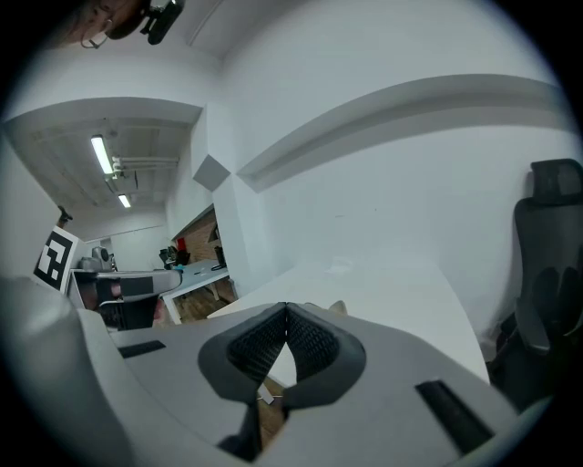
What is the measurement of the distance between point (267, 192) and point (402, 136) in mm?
828

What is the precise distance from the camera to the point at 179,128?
1.54m

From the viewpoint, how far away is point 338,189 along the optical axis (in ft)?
2.09

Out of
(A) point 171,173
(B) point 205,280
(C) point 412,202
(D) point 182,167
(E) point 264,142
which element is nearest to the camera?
(C) point 412,202

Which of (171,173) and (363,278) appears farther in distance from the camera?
(171,173)

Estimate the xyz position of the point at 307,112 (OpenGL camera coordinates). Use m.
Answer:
(0.074, 0.528, -0.482)

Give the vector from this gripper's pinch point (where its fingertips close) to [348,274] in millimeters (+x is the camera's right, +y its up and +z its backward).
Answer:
(288, -141, -517)

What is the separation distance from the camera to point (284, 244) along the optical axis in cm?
92.3

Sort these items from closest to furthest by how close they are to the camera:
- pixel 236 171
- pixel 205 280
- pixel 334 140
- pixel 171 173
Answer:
pixel 334 140
pixel 236 171
pixel 205 280
pixel 171 173

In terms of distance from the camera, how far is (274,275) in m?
1.05

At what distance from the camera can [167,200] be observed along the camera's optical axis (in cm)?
346.9

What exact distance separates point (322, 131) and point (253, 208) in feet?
2.16

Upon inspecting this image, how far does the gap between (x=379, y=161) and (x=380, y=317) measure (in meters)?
0.59

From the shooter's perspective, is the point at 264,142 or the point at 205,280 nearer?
the point at 264,142

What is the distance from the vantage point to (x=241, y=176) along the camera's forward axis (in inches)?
35.83

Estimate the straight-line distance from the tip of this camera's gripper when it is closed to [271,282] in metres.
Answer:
0.65

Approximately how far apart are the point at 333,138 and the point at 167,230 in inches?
233.45

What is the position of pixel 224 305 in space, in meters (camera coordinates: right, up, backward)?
(-1.024, -1.106, -1.884)

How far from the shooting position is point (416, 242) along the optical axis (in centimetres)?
46.0

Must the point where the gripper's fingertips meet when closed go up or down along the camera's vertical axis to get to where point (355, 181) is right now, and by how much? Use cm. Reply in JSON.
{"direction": "up", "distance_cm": 29.4}

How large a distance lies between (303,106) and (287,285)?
0.84 meters

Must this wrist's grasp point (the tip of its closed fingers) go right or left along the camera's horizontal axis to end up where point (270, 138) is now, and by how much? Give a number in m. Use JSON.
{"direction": "left", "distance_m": 0.099}

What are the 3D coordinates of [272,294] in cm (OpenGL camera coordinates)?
(-7.9, -27.1, -58.7)

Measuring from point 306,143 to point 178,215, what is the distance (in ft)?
9.93

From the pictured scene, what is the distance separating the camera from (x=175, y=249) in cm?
292.6

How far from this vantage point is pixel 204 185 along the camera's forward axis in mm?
1030

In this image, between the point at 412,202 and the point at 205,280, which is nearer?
the point at 412,202
